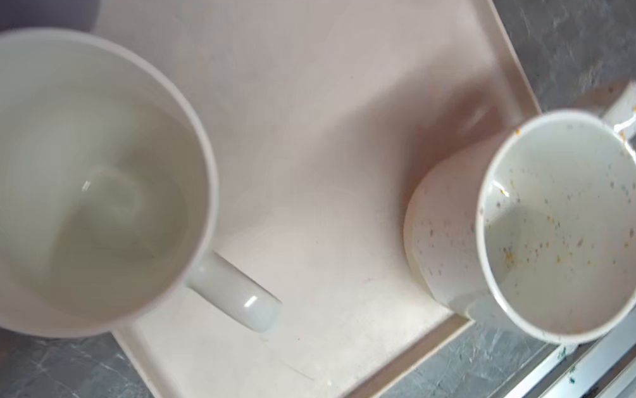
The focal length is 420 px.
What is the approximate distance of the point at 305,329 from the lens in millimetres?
237

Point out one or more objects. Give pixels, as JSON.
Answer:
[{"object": "plain white cup", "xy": [49, 178]}]

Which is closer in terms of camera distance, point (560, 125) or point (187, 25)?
point (560, 125)

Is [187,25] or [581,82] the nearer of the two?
[187,25]

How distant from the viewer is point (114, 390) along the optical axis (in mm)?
219

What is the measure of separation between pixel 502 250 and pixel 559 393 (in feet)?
0.35

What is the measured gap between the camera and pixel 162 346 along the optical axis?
0.22m

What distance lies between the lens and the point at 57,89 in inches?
5.98

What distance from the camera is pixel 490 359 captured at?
0.850 ft

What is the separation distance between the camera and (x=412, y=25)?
268mm

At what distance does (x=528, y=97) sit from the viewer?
26.9cm

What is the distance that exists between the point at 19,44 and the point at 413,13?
0.21 meters

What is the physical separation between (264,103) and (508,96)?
0.508 ft

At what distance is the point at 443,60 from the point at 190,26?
0.481ft

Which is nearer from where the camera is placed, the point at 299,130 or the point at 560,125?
the point at 560,125

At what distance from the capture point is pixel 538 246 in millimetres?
241

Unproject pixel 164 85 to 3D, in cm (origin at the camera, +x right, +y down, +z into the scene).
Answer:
(-4.5, -3.0, 13.6)

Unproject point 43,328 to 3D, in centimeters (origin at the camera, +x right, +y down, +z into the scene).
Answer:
(-7.7, 3.5, 12.3)
